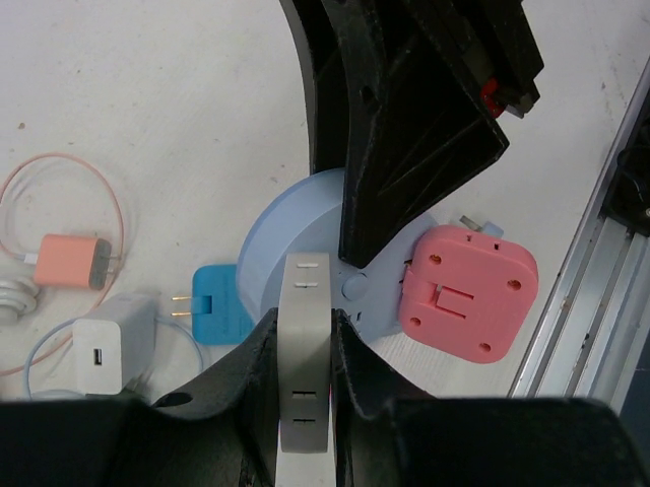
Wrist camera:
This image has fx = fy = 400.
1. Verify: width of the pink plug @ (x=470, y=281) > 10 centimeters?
Nope.
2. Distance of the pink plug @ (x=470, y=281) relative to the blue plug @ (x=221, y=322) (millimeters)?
About 207 millimeters.
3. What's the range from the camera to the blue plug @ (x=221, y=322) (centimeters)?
About 31.4 centimeters.
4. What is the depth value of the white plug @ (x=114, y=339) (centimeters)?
About 25.9 centimeters.
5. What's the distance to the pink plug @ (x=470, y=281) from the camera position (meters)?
About 0.178 meters.
